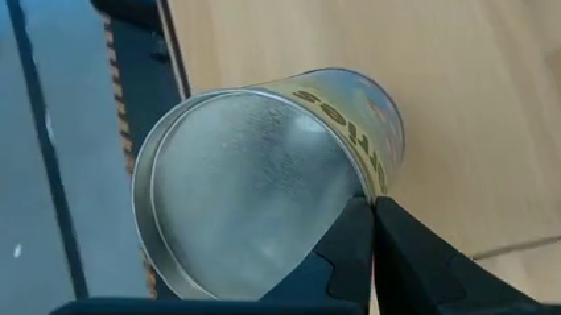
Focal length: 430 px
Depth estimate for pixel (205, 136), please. 0.125 meters.
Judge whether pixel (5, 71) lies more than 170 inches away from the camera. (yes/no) No.
